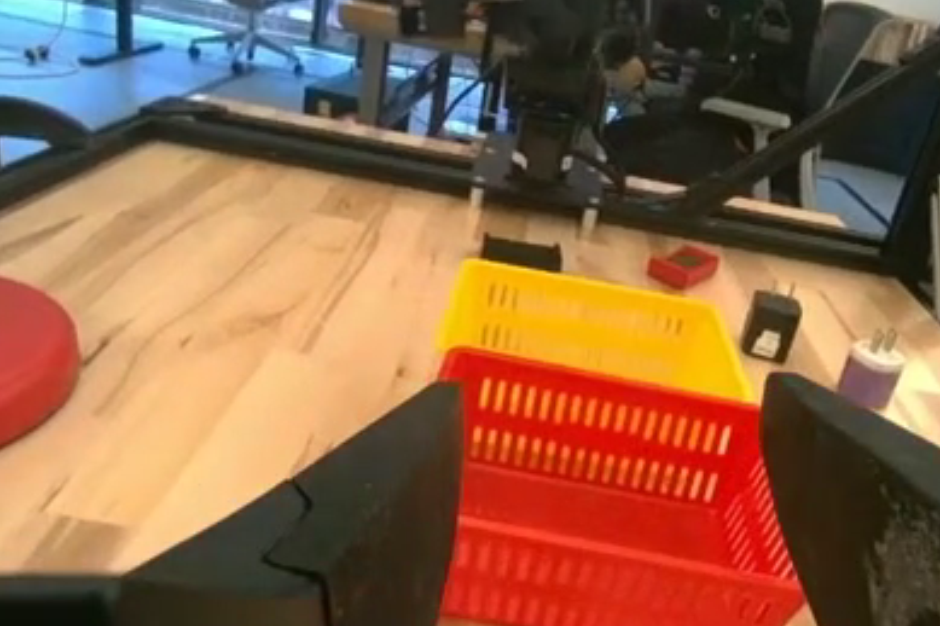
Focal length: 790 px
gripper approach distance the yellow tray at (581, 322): 33.1 centimeters
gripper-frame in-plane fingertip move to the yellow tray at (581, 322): right by 0.6 centimeters / down by 13.4 centimeters
